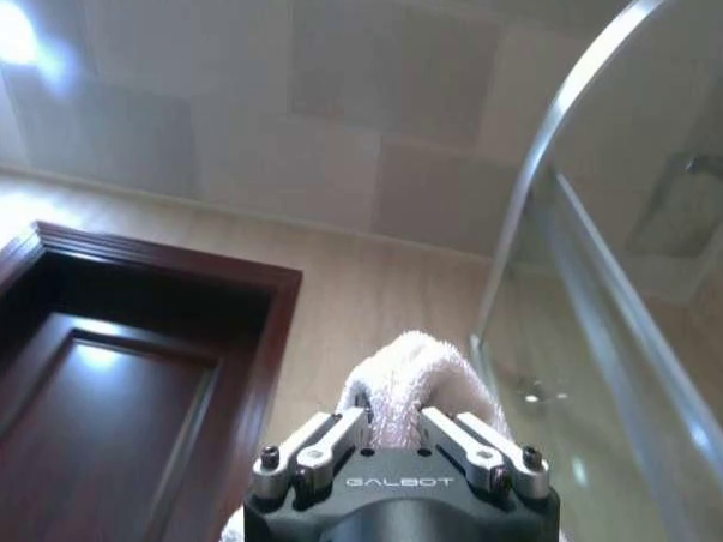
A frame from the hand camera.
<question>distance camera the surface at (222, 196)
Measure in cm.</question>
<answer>100.2</answer>
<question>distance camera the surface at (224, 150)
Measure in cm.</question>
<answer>96.4</answer>
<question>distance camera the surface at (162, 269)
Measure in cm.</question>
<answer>65.2</answer>
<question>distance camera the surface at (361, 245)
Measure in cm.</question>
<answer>110.1</answer>
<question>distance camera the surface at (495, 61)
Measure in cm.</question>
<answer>89.4</answer>
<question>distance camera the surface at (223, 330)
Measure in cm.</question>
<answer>70.1</answer>
